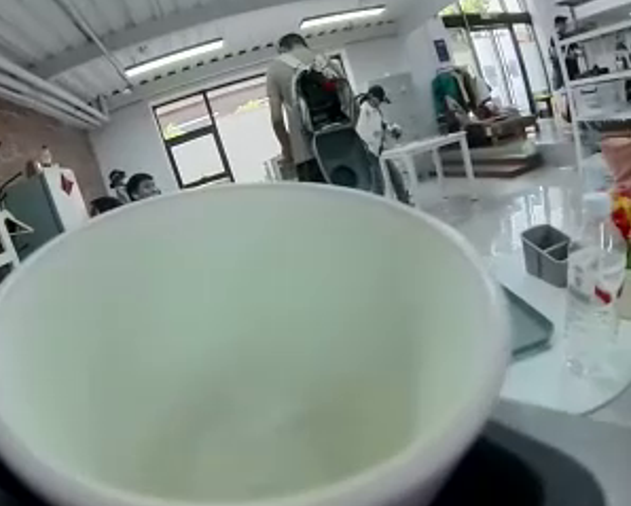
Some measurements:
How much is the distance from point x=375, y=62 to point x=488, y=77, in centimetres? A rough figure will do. 234 centimetres.
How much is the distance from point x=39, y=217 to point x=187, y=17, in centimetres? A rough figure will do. 251 centimetres.
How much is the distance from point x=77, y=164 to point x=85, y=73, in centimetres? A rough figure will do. 123 centimetres.
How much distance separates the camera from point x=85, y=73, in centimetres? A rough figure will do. 294 centimetres.
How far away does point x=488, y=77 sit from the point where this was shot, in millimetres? 5326 millimetres.
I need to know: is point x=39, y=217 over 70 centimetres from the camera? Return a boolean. True
